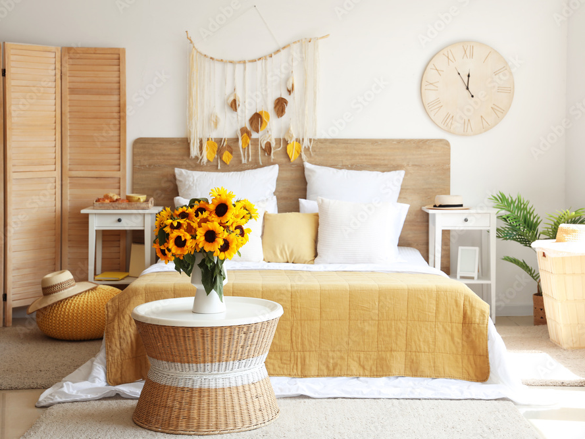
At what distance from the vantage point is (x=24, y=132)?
3.93 meters

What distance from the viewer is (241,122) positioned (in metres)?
4.26

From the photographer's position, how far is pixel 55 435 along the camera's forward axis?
2.22 metres

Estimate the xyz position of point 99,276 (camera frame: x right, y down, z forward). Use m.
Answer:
(-1.29, 0.38, 4.01)

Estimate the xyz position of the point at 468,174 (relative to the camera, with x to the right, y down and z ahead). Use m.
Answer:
(1.28, -0.33, 4.29)

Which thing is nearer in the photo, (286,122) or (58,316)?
(58,316)

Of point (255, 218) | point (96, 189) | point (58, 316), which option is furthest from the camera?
point (96, 189)

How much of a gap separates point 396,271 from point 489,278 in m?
1.15

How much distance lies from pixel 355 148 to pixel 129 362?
7.44 ft

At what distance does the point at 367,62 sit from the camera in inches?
167

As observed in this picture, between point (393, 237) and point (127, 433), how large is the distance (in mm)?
2045

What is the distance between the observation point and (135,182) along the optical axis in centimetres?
426

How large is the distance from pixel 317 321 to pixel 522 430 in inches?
38.0

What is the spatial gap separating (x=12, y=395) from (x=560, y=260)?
9.64ft

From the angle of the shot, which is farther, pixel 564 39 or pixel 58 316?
pixel 564 39

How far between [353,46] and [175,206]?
1701mm

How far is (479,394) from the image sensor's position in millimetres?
2599

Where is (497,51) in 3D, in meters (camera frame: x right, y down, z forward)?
(1.48, -1.21, 4.23)

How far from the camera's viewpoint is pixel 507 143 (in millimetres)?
4273

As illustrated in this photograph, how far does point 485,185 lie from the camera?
430 cm

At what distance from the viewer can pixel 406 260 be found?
3.64m

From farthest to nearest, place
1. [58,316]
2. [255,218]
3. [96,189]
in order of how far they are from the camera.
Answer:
[96,189] > [58,316] > [255,218]

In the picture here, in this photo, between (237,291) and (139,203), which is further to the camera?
(139,203)
